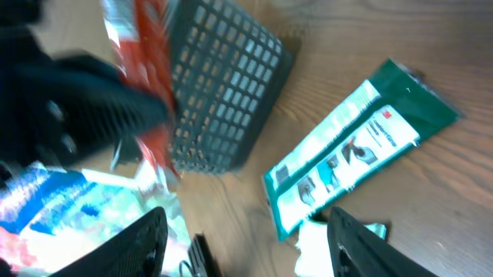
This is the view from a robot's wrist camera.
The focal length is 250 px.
How much approach distance remains between the fingertips and the slim mint-green packet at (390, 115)? Reply in plain English.
22.5 cm ahead.
For alignment with the slim mint-green packet, would you move the gripper left or right? Reply in plain English.
For the slim mint-green packet, it's right.
